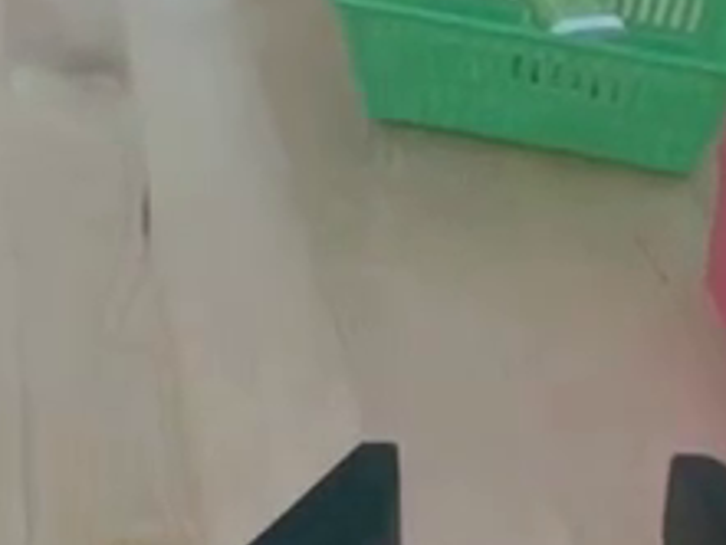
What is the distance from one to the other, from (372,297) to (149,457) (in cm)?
8.8

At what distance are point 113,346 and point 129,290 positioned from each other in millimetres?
24

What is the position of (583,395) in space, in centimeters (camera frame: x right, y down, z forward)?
(6.7, 3.8, 31.9)

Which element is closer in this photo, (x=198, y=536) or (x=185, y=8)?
(x=198, y=536)

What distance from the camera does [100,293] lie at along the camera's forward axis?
34.6cm

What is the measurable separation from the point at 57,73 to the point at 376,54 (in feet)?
0.423

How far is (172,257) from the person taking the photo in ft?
1.173

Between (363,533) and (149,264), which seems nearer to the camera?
(363,533)

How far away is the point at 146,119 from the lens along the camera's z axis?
1.340ft

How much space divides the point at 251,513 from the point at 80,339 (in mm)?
83

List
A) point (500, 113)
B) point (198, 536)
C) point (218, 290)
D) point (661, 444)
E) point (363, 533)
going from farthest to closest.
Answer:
point (500, 113)
point (218, 290)
point (661, 444)
point (198, 536)
point (363, 533)

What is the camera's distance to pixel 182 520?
28.8 cm

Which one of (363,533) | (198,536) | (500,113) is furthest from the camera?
(500,113)

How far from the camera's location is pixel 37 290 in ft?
1.139

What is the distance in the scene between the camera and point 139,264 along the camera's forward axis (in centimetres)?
35.6

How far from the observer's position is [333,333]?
335 mm

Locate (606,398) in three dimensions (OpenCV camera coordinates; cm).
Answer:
(7.4, 3.9, 31.8)

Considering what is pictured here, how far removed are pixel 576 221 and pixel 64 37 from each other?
219 mm

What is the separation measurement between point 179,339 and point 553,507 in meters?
0.125

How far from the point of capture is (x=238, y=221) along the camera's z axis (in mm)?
371

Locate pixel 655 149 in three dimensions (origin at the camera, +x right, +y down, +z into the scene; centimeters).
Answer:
(10.5, -4.4, 37.9)

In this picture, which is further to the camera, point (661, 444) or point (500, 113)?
point (500, 113)

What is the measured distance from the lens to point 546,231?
36.9cm
